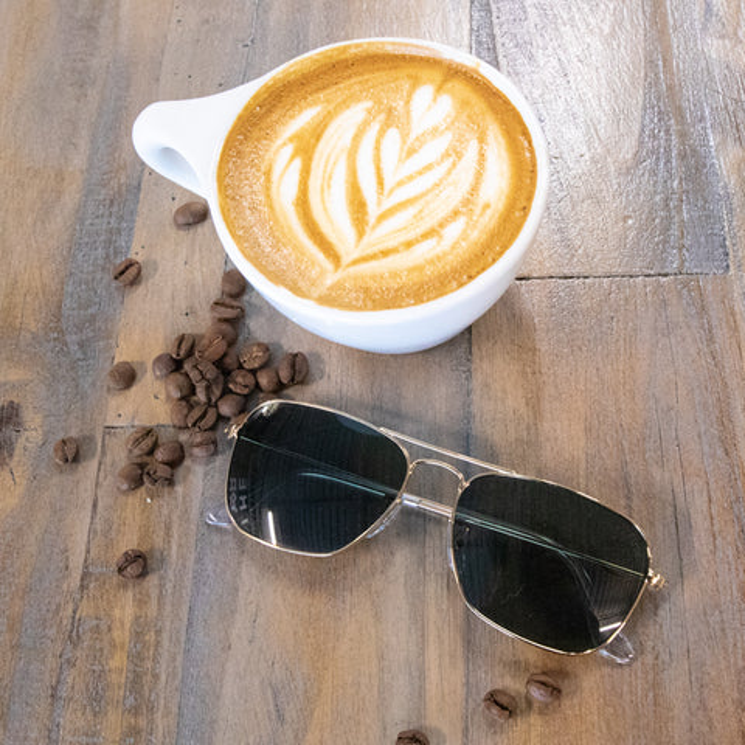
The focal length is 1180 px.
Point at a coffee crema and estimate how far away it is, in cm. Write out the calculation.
Location: (376, 176)
Endpoints: (221, 188), (534, 163)
Apparent size = √((534 - 221)² + (188 - 163)²) = 314 px
True size ≈ 9.3 cm
Distance from the camera = focal length × true size / apparent size = 1180 × 9.3 / 314 = 34.9 cm
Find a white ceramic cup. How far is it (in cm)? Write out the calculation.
Location: (371, 331)
Endpoints: (135, 123), (502, 291)
Apparent size = √((502 - 135)² + (291 - 123)²) = 404 px
True size ≈ 11.9 cm
Distance from the camera = focal length × true size / apparent size = 1180 × 11.9 / 404 = 34.8 cm
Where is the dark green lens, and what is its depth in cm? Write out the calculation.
Location: (547, 561)
Endpoints: (455, 511), (632, 607)
Apparent size = √((632 - 455)² + (607 - 511)²) = 201 px
True size ≈ 6.0 cm
Distance from the camera = focal length × true size / apparent size = 1180 × 6.0 / 201 = 35.2 cm
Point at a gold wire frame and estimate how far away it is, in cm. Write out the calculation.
Location: (436, 511)
Endpoints: (232, 424), (660, 589)
Apparent size = √((660 - 232)² + (589 - 424)²) = 459 px
True size ≈ 14.2 cm
Distance from the camera = focal length × true size / apparent size = 1180 × 14.2 / 459 = 36.5 cm
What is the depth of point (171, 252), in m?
0.416
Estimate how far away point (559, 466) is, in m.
0.368
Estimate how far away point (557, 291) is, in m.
0.390
